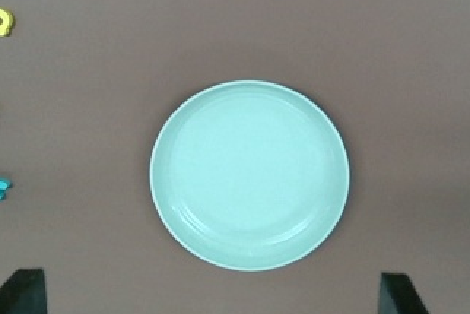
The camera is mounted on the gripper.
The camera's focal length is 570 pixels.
> Determine the left-right offset of the pale mint-green plate located at x=248, y=161 from the fingertips.
right 0.009 meters
> Depth reading at the pale mint-green plate located at x=248, y=161?
about 0.582 meters
